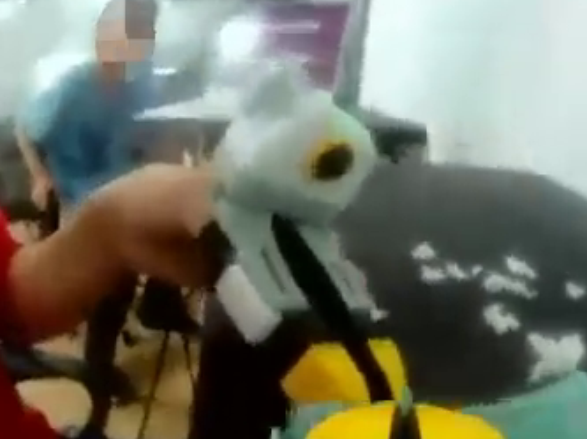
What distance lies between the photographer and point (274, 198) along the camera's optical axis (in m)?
0.19

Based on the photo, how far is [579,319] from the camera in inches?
9.16

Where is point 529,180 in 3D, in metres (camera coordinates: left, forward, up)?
(-0.520, 0.708, 0.093)

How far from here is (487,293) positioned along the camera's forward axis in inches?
11.32

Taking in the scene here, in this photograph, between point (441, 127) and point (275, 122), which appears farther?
point (441, 127)

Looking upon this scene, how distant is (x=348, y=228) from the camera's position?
17.12 inches

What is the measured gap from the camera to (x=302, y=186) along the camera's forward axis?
0.19 meters

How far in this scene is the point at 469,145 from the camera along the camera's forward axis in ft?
3.69

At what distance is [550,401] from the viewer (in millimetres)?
116

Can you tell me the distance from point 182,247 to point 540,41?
946 millimetres

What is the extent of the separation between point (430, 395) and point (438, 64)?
140.4cm

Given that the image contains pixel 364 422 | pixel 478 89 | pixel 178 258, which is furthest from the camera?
pixel 478 89

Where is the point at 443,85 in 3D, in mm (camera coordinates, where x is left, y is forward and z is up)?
(-544, 1273, 522)

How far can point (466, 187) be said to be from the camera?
0.62 m

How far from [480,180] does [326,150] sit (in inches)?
23.89

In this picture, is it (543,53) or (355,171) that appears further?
(543,53)

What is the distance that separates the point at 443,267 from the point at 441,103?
1.14m

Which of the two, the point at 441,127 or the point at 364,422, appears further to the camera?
the point at 441,127

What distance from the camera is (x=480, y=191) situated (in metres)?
0.60

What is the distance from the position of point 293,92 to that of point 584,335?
0.27 m

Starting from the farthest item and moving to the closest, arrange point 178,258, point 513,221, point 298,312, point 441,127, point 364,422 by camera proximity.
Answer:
point 441,127
point 513,221
point 178,258
point 298,312
point 364,422

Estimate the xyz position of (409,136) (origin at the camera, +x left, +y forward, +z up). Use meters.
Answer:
(-0.472, 1.469, 0.350)

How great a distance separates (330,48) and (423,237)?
595mm
